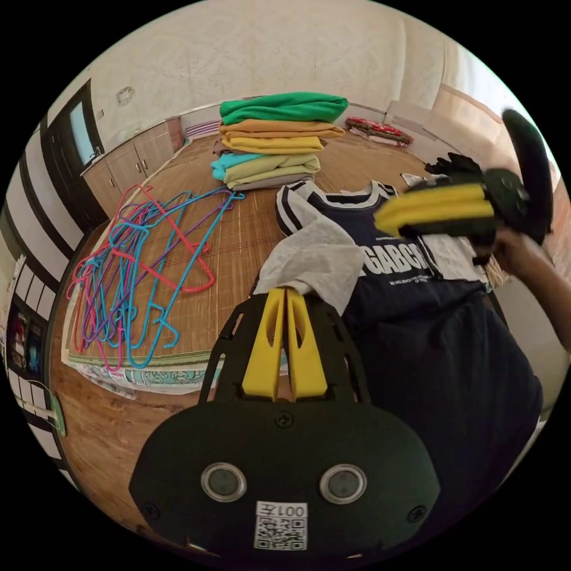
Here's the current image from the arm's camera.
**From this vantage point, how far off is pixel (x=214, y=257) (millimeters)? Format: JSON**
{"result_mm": 285}

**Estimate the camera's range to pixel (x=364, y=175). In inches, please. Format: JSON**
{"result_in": 20.4}

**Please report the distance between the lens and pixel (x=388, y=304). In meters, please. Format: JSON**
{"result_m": 0.218}

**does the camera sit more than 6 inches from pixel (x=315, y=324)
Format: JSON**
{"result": false}

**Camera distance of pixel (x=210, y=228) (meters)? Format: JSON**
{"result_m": 0.299}

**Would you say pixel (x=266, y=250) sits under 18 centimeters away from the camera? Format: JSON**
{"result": false}

